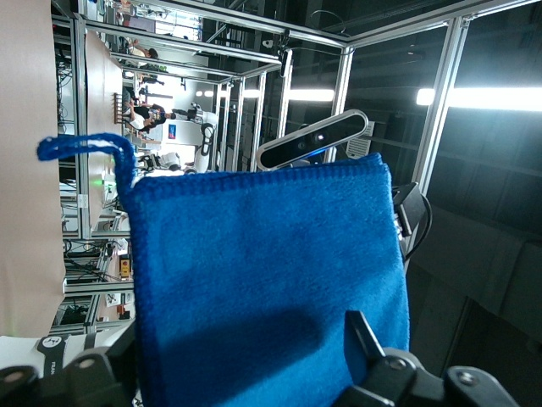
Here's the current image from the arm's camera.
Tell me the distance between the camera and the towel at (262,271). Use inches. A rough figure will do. 5 in
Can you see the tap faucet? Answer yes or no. No
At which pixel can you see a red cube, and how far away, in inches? I don't see any red cube in this image.
